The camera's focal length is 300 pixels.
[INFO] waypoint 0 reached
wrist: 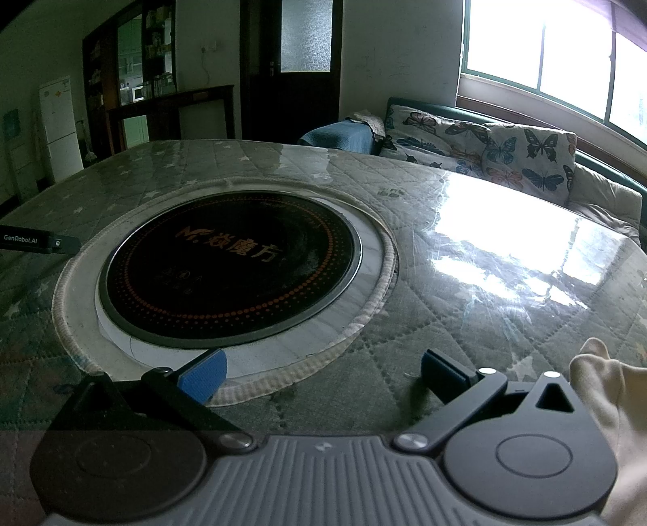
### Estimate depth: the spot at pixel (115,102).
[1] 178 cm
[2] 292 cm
[2]

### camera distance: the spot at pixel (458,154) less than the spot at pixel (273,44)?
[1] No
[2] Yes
[2]

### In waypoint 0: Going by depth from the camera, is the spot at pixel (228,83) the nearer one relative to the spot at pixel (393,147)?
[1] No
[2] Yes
[1]

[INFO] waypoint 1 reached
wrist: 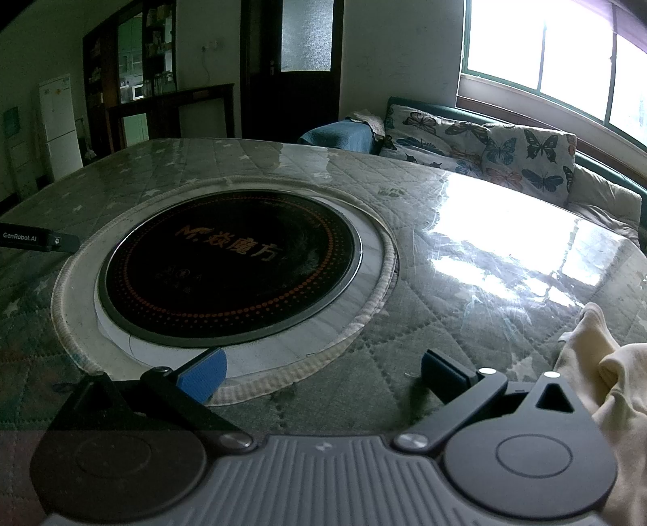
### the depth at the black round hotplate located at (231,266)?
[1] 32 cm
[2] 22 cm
[2]

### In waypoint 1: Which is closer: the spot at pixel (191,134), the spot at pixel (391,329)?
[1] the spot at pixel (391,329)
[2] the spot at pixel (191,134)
[1]

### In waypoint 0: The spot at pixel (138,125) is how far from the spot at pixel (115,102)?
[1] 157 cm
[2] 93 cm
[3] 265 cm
[2]

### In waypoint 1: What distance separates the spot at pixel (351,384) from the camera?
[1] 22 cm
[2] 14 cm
[2]

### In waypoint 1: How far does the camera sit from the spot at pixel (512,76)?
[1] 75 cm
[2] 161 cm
[2]

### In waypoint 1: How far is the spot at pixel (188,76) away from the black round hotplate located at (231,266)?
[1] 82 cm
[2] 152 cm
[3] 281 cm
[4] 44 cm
[3]

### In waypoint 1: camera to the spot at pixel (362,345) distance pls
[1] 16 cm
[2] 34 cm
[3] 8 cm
[1]

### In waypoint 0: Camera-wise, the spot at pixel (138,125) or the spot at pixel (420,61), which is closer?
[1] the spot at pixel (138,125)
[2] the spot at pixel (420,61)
[2]

